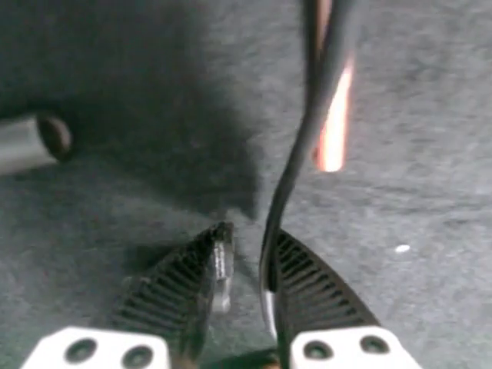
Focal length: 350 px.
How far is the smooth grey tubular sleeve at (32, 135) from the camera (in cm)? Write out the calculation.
True size ≈ 1.7 cm
Opposite edges: (28, 115), (38, 166)
Size in pixels = sqrt((38 - 28)^2 + (166 - 115)^2) = 52 px
Distance = focal length * true size / size in pixels = 350 * 1.7 / 52 = 11.4 cm
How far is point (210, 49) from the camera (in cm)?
11.2
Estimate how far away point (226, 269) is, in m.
0.125
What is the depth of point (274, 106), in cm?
12.0
